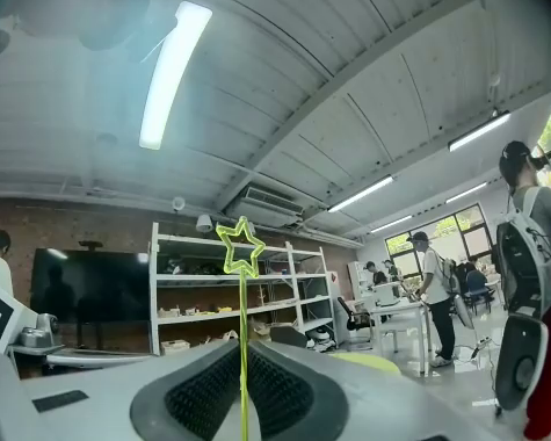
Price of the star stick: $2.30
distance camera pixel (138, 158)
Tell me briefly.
1.89 metres or so.
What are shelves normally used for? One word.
Storage
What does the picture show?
A gripper's view of a yellow-green star-topped stick in a workshop-like room with shelves, a large dark screen and several people.
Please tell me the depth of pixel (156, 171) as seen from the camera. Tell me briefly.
Close to 2.19 metres.
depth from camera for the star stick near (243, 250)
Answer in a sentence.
Its depth is about 2.50 metres.
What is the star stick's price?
$2.30
